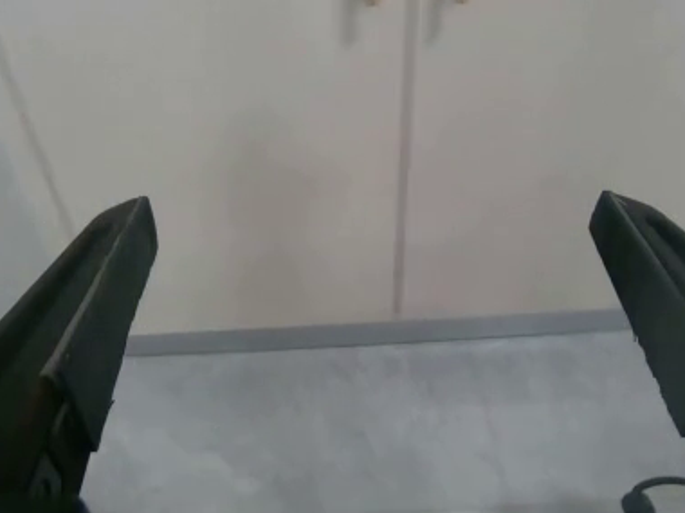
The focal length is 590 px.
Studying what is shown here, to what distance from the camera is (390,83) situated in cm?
58.5

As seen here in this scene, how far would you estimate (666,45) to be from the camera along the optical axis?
0.573 metres

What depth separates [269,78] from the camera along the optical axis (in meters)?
0.574

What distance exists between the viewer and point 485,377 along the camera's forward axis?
2.920ft

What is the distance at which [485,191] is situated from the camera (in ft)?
2.237

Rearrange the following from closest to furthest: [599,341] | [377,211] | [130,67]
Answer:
[130,67]
[377,211]
[599,341]

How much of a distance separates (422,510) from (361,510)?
3.05 inches

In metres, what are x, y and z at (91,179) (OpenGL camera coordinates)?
(-0.281, 0.087, -0.645)

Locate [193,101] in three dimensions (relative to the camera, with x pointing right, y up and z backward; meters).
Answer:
(-0.151, 0.157, -0.586)

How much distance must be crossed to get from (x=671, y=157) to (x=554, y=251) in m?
0.172

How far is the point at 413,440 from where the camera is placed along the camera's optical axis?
0.820 meters

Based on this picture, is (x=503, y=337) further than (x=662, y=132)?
Yes

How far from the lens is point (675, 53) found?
0.579 metres

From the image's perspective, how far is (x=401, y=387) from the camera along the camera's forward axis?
2.887 feet

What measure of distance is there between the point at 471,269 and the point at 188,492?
1.553ft

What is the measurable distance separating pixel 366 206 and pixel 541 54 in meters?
0.246

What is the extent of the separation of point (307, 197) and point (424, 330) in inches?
13.84

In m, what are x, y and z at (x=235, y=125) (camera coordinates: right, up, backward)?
(-0.113, 0.138, -0.607)

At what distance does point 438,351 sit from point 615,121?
1.462ft

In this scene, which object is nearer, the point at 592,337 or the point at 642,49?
the point at 642,49

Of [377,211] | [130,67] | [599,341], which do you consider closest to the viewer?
[130,67]

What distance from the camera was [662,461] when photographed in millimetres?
786
